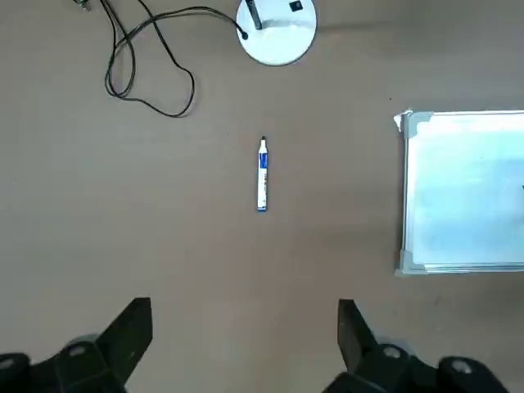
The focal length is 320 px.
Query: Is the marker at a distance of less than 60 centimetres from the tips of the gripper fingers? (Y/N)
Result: Y
